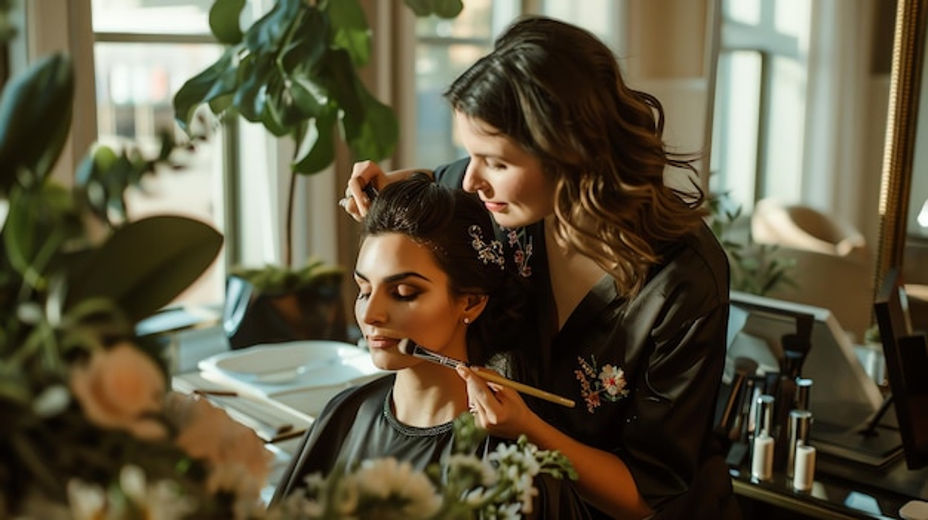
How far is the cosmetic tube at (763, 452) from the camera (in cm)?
172.8
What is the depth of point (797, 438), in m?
1.71
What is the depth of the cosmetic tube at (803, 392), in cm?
176.7
